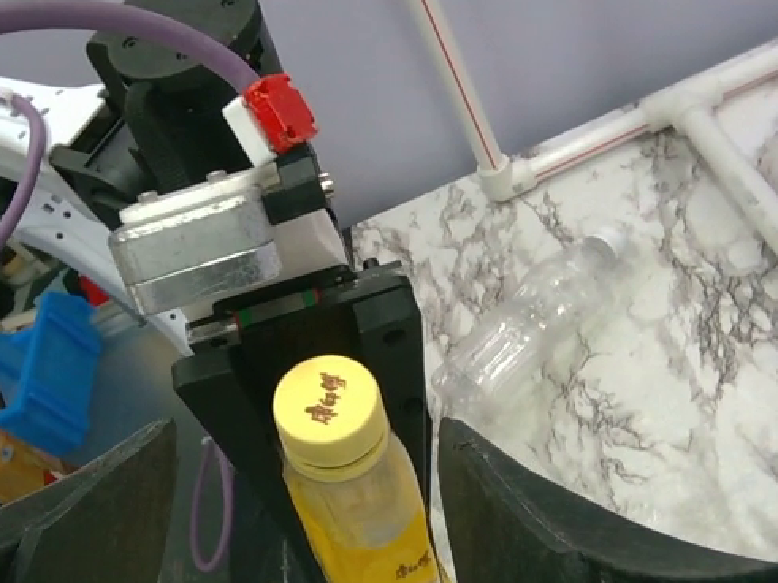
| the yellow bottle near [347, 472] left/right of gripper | right |
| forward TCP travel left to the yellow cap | 1.5 centimetres |
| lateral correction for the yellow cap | right by 0.5 centimetres |
